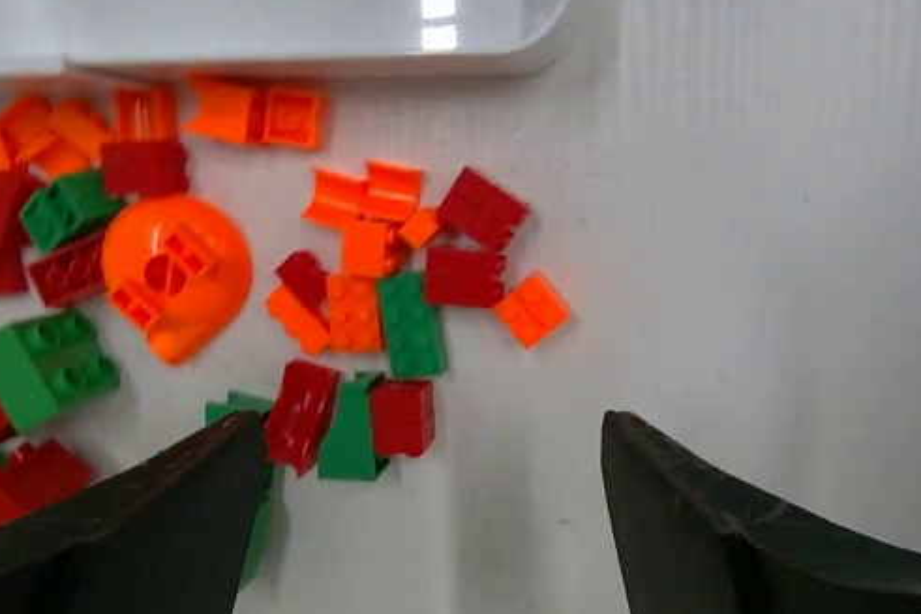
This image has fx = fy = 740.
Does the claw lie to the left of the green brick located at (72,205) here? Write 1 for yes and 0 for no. 0
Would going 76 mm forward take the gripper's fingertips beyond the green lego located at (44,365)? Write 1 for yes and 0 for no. 1
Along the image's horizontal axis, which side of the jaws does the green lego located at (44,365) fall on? left
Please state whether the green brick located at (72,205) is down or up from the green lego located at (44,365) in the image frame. up
